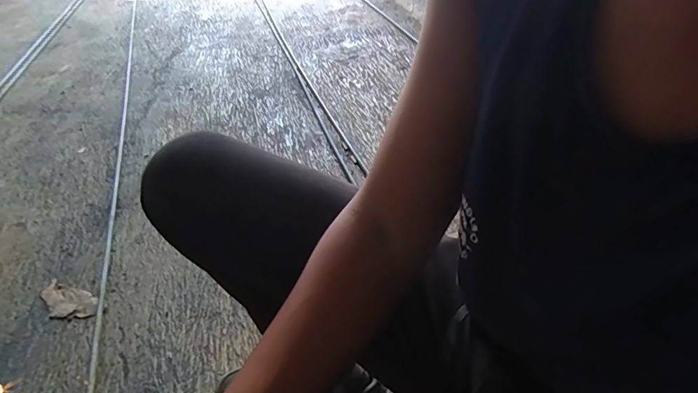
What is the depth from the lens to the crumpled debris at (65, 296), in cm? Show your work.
Edge pixels: (40, 292), (95, 314)
Real span across the line of sight ≈ 11.9 cm
Span in pixels = √((95 - 40)² + (314 - 292)²) = 59 px
Focal length ≈ 410 px
Depth = focal length · real span / span in pixels = 410 · 11.9 / 59 = 82.7 cm
